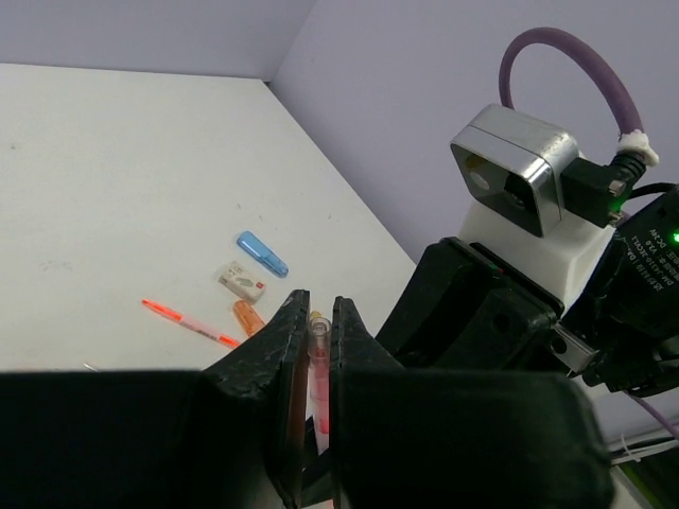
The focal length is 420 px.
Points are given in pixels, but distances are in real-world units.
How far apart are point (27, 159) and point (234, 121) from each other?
358mm

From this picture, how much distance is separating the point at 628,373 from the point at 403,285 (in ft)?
1.66

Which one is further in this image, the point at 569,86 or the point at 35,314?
the point at 569,86

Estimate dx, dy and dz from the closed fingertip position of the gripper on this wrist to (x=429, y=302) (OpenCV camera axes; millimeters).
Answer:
(45, 2, 30)

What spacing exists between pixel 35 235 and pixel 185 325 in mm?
178

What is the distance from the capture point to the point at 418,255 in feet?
2.80

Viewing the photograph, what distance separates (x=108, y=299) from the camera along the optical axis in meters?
0.43

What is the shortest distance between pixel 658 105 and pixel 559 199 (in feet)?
1.92

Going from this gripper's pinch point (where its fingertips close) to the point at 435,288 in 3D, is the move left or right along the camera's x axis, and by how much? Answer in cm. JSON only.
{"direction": "right", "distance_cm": 4.7}

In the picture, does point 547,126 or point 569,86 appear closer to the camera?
point 547,126

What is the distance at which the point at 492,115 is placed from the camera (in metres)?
0.16

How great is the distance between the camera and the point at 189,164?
623 millimetres

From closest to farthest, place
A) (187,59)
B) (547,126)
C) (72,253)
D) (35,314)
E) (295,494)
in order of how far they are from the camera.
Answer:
(295,494), (547,126), (35,314), (72,253), (187,59)

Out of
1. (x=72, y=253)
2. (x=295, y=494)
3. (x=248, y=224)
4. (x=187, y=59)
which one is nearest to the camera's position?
(x=295, y=494)

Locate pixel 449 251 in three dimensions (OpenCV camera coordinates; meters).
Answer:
(0.047, -0.003, 0.180)

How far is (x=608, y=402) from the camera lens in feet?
2.42

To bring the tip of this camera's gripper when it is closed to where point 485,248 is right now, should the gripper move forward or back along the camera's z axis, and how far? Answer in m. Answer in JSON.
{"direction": "forward", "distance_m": 0.038}

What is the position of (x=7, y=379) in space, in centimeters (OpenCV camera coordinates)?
(-2.7, 1.0, 3.4)

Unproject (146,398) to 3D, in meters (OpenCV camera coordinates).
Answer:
(-0.015, 0.011, 0.033)

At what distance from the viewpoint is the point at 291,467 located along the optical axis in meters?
0.08

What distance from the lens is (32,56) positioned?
56.6 cm

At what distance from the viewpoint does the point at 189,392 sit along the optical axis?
0.04 metres

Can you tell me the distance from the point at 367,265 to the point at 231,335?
0.30 m

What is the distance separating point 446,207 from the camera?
2.600ft

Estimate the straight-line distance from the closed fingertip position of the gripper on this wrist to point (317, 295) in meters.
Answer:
0.47

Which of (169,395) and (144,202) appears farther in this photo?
(144,202)

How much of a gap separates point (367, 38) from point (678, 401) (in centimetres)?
82.7
